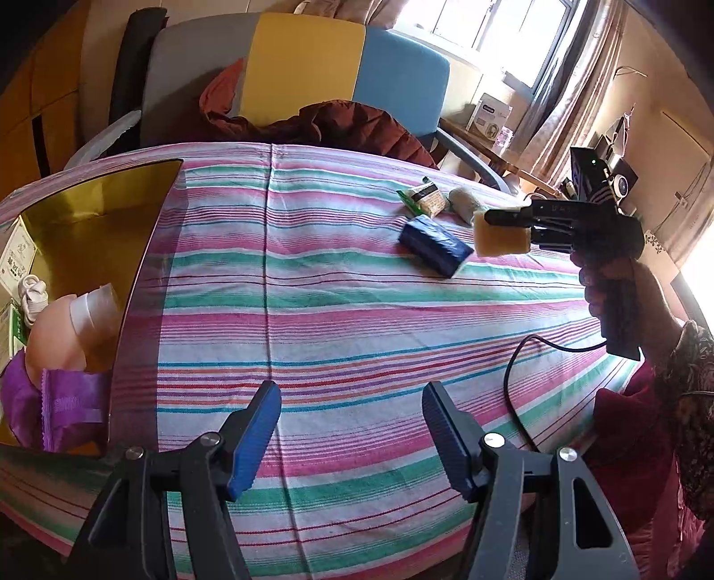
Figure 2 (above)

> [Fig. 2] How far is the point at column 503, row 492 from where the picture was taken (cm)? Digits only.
5.0
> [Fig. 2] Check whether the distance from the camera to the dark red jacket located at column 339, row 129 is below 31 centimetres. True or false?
False.
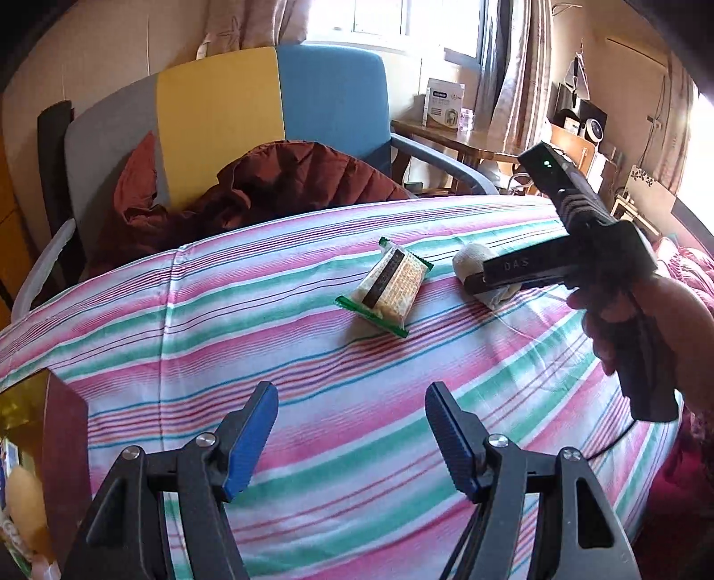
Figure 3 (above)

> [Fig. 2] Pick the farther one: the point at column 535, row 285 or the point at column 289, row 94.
point at column 289, row 94
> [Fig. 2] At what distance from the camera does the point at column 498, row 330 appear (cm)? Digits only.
24.6
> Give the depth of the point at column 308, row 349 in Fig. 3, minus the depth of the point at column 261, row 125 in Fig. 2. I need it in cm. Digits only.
-54.0
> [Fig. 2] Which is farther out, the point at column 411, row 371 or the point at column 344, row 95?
point at column 344, row 95
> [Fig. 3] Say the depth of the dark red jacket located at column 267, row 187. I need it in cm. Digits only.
46.3
